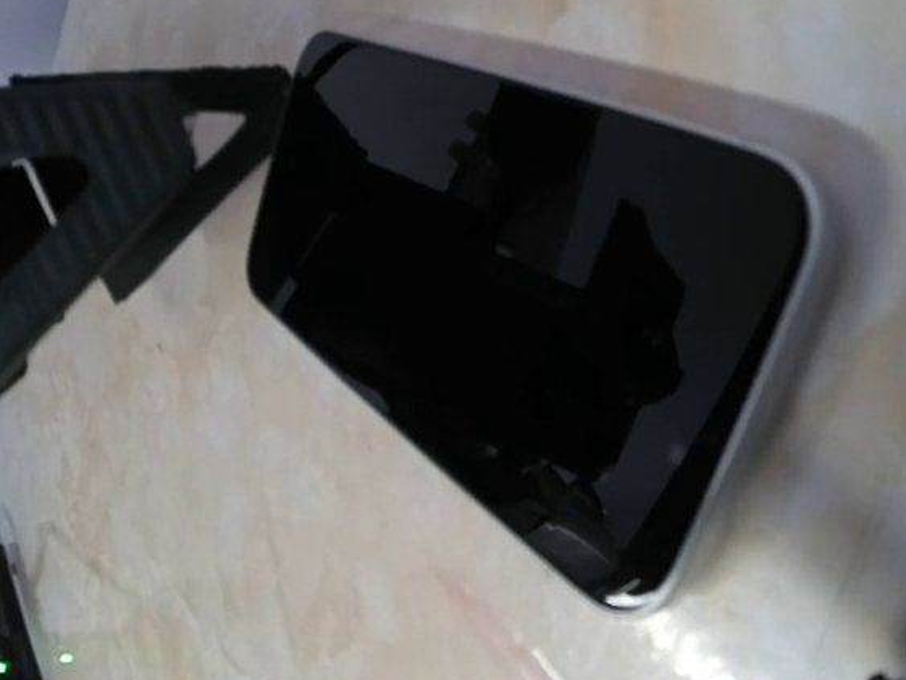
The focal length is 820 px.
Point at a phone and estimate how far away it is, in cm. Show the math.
Position in the image: (522, 312)
Opposite edges: (447, 472), (571, 99)
Size in pixels = √((571 − 447)² + (472 − 99)²) = 393 px
Real size ≈ 6.9 cm
Distance from the camera = focal length × real size ÷ size in pixels = 820 × 6.9 ÷ 393 = 14.4 cm
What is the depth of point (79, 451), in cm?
35.0
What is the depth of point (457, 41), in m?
0.167
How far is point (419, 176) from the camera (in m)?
0.162
